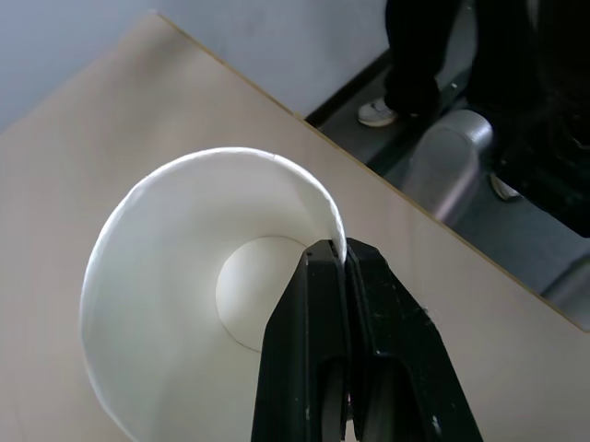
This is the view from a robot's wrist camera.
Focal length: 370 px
(1) What's the distance to the surface at <454, 212> from the camera position in millimetres?
Solution: 443
(2) Depth reading at the surface at <181, 172> in millimetres?
Solution: 94
(3) Estimate the true distance between the surface at <454, 212> and the surface at <476, 256>. (in millimetres)
Solution: 168
(4) How far does the camera sit from the surface at <229, 246> in millimetres?
Solution: 147
